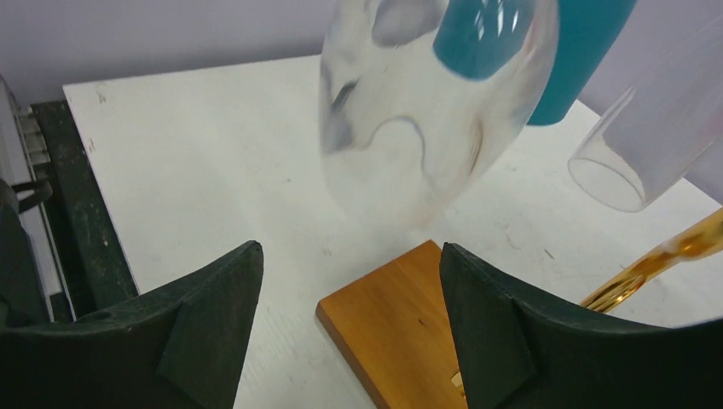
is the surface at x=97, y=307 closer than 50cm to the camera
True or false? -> true
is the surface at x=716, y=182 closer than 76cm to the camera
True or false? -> true
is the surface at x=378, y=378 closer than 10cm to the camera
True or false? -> false
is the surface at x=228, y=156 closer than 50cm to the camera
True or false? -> true
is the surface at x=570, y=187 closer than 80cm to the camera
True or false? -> true
